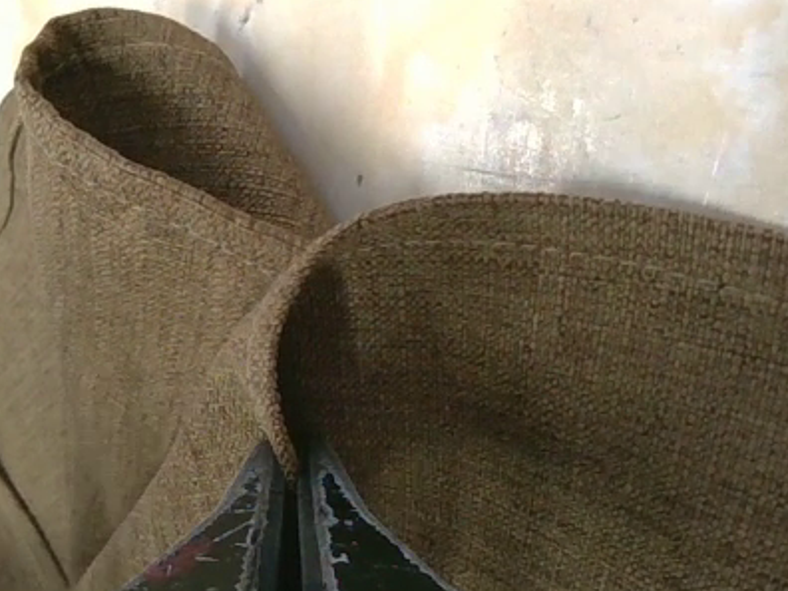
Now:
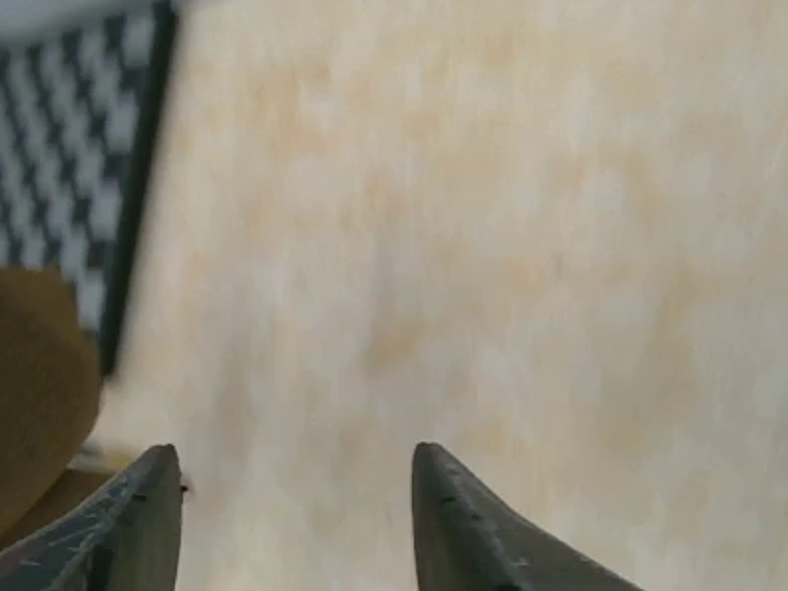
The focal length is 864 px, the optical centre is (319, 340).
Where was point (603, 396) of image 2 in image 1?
out of view
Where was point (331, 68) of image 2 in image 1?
out of view
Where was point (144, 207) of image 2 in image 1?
out of view
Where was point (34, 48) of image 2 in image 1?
out of view
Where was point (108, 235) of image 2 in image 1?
out of view
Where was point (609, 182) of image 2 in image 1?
out of view
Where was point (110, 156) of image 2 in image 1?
out of view
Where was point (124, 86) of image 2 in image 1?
out of view
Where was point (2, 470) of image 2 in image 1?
out of view
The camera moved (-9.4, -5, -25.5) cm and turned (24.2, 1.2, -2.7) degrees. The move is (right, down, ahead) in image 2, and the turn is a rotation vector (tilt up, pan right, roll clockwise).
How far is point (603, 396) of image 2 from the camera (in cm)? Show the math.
In image 1: out of view, so can't triangulate
Depth by eye ~ 38.7 cm
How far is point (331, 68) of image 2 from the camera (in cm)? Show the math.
In image 1: out of view, so can't triangulate
Depth by eye ~ 54.8 cm
